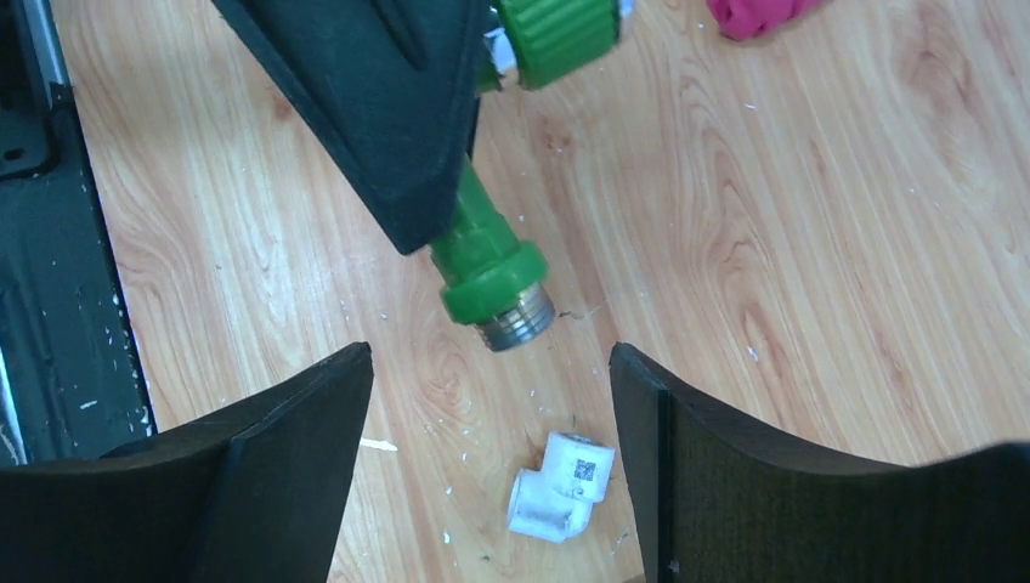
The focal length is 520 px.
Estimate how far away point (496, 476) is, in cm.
30.5
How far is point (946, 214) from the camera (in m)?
0.352
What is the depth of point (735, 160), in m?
0.342
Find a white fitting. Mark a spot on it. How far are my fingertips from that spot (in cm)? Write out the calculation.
Where the fingertips would meet: pixel (489, 357), depth: about 14.9 cm
White fitting: pixel (555, 492), depth: about 27.5 cm
Forward = object depth - fingertip depth = 27.5 - 14.9 = 12.6 cm
Right of the fingertips: about 3.0 cm
Down from the fingertips: about 8.8 cm
Distance = sqrt(forward^2 + right^2 + down^2) = sqrt(12.6^2 + 3.0^2 + 8.8^2) = 15.7 cm
